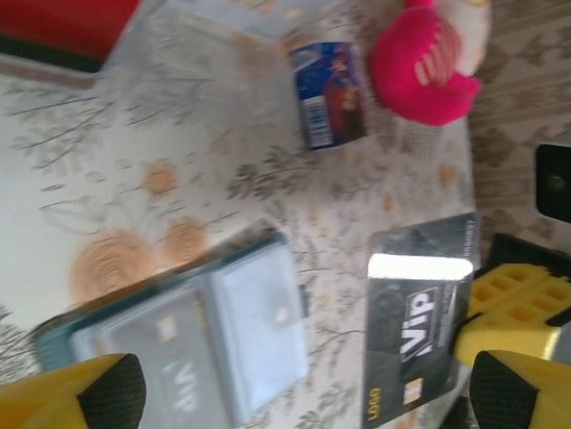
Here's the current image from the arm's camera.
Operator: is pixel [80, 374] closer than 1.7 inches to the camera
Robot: no
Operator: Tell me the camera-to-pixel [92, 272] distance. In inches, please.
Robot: Looks like 7.3 inches.
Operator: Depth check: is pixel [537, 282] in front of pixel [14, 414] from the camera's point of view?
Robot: no
